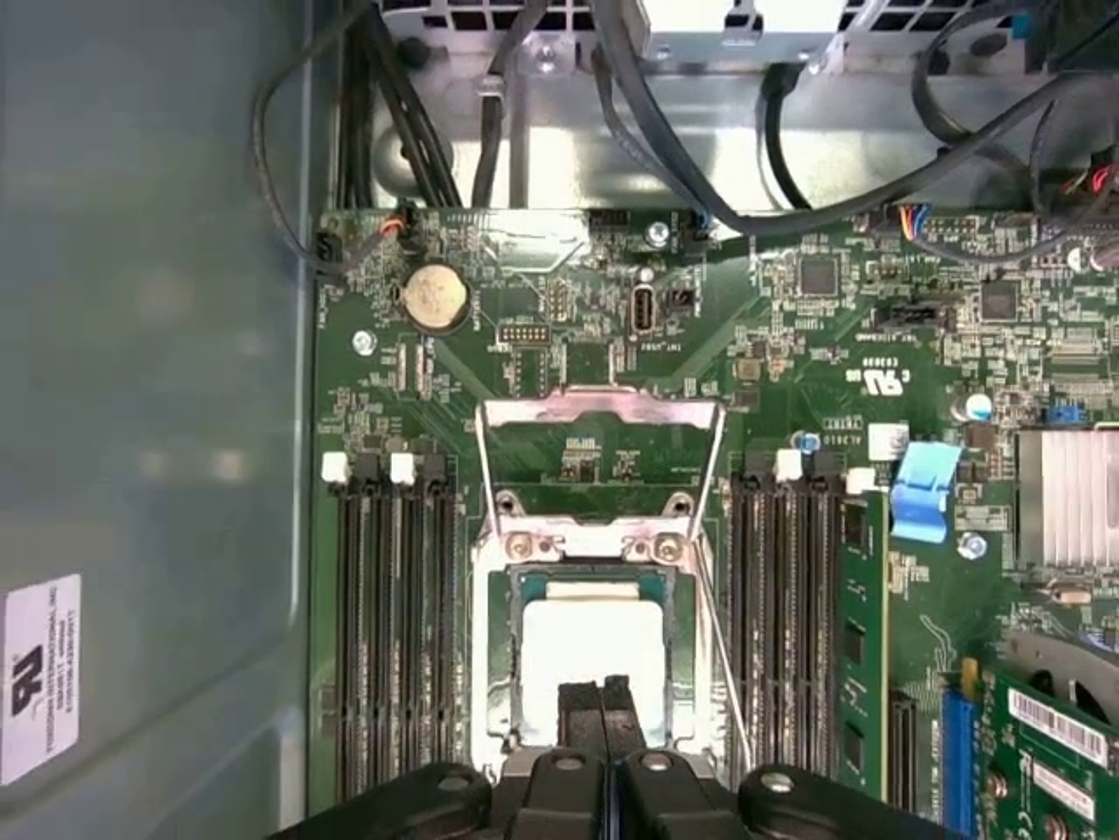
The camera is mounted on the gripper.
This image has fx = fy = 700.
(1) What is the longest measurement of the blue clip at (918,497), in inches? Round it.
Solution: 1
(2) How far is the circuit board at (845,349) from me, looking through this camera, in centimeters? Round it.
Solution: 22
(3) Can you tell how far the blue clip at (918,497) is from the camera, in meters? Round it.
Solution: 0.22
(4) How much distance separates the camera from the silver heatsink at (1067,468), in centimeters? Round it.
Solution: 21
